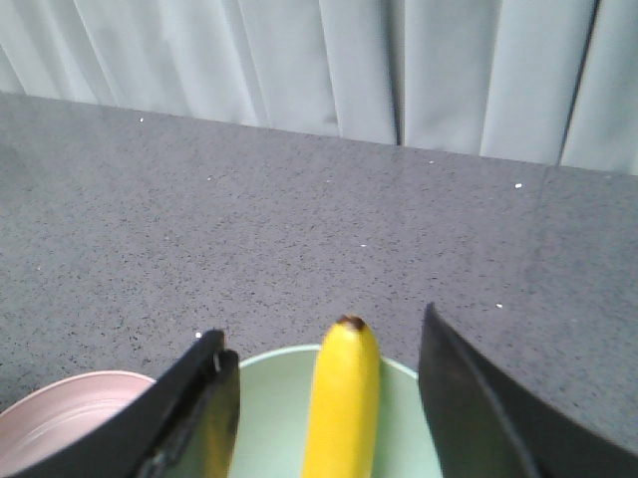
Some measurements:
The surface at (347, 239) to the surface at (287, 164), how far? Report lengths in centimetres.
17.9 cm.
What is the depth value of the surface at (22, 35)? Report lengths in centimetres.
87.1 cm.
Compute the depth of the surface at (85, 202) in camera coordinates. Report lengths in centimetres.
66.0 cm.
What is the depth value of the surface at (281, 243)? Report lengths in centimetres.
54.3 cm.
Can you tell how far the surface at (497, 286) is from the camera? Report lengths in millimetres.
458 mm.
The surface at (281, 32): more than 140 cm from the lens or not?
No.
